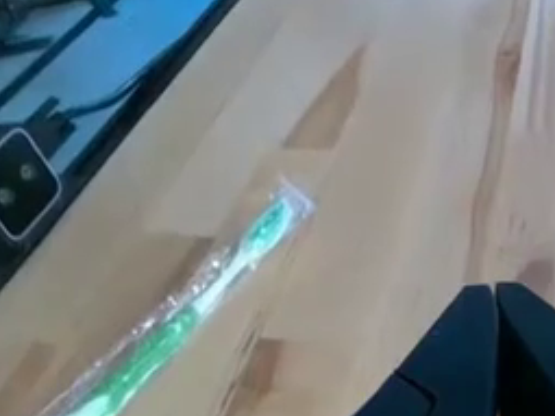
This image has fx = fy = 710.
<question>What distance is the spot at (29, 5) from the camera at? A rough figure will do. Spell it out.</question>
<answer>Two hundred ninety-three centimetres</answer>
<question>camera to the spot at (251, 123) distance pls
A rough figure will do. Spell it out.</question>
<answer>Forty-three centimetres</answer>
<question>What distance is the spot at (464, 5) from the camera at? A rough figure will do. Spell it out.</question>
<answer>Forty-eight centimetres</answer>
<question>Estimate the distance from the camera to the spot at (173, 253). A rough figure will do. Spell it out.</question>
<answer>Thirty-six centimetres</answer>
<question>For this image, determine the depth of the spot at (20, 240). A rough figure will do. Spell it out.</question>
<answer>Thirty-eight centimetres</answer>
